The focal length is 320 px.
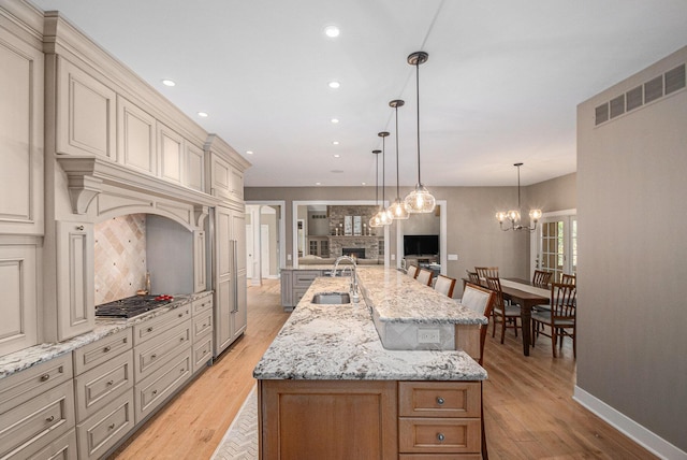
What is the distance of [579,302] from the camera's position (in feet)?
9.48

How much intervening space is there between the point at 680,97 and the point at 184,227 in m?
4.15

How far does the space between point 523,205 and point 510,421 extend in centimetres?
587

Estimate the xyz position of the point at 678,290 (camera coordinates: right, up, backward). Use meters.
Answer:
(2.15, -0.39, -2.05)

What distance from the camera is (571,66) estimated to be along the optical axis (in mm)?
2227

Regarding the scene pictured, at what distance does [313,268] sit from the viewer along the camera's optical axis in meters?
6.57

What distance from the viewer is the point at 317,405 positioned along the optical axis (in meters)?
1.51

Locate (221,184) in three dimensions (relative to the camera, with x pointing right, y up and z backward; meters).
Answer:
(-1.53, 0.57, -4.02)

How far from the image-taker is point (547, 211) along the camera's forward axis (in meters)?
6.55

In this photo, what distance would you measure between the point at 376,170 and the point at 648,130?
12.0 feet

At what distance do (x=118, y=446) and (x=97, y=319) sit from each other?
34.7 inches

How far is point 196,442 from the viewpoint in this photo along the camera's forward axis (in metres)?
2.33

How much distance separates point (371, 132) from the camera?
3.60 metres

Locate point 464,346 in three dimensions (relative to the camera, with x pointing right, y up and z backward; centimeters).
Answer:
(69, -67, -184)

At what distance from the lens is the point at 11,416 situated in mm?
1474

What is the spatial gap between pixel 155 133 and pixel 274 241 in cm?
865

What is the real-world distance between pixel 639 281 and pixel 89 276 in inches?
148

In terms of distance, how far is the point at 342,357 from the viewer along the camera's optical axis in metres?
1.63

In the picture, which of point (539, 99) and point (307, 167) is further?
point (307, 167)

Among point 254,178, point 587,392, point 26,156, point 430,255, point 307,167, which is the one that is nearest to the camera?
point 26,156

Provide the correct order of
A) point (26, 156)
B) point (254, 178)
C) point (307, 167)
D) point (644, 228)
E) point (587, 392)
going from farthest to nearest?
point (254, 178)
point (307, 167)
point (587, 392)
point (644, 228)
point (26, 156)

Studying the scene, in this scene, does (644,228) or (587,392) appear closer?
(644,228)

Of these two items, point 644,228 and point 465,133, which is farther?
point 465,133
